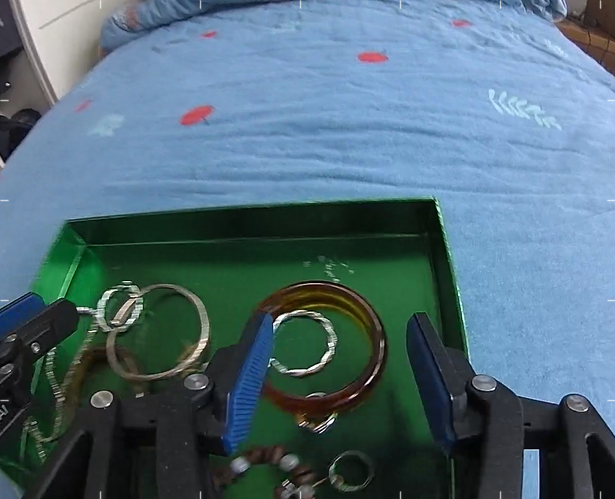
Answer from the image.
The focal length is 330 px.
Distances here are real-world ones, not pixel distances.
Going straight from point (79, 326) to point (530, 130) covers 452 millimetres.
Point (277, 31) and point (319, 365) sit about 619 millimetres from each other.
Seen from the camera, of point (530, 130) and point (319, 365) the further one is point (530, 130).
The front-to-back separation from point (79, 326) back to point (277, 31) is 340 millimetres.
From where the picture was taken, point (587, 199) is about 207 millimetres away.
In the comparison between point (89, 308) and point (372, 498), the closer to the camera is point (372, 498).
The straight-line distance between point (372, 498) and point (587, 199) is 280 millimetres.
